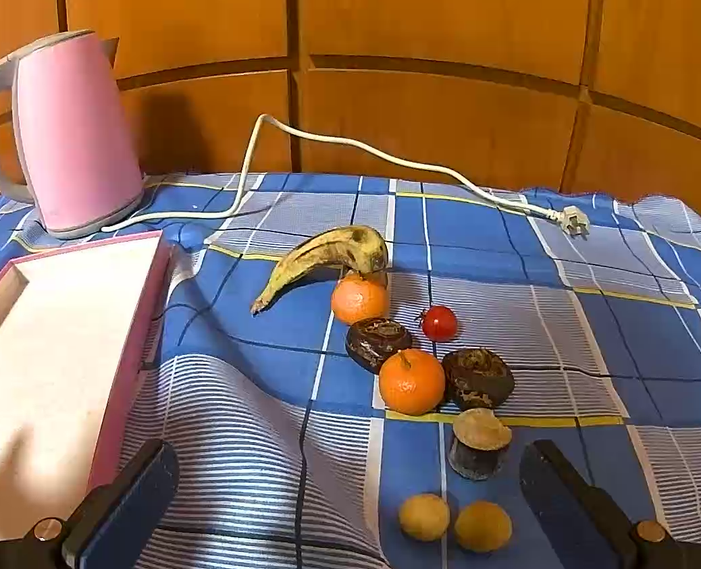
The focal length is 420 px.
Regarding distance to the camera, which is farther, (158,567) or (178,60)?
(178,60)

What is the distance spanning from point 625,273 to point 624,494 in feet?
0.914

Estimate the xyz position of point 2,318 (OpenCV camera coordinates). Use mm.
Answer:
(-332, 24, 292)

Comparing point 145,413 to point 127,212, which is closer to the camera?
point 145,413

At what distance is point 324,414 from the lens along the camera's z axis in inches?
9.36

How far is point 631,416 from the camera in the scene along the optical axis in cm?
23.0

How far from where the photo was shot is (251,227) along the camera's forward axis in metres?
0.421

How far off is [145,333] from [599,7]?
63.0 cm

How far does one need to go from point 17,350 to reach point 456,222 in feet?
1.472

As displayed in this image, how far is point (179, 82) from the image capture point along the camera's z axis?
1.649 ft

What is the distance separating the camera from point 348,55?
1.553ft

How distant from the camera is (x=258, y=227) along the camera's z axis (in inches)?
16.49

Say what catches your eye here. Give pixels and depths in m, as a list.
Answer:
- wooden panel wall (425, 16): 0.431 m
- loose plug (574, 220): 0.435 m
- small red tomato (439, 321): 0.286 m
- pink electric kettle (78, 131): 0.363 m
- spotted banana (324, 256): 0.319 m
- cut dark fruit (481, 441): 0.194 m

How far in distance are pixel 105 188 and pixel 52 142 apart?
0.090m

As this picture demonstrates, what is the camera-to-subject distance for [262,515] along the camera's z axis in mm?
154

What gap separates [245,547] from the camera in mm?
146

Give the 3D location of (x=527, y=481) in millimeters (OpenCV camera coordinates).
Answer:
(47, 51, 94)

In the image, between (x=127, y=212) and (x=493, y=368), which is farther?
(x=127, y=212)
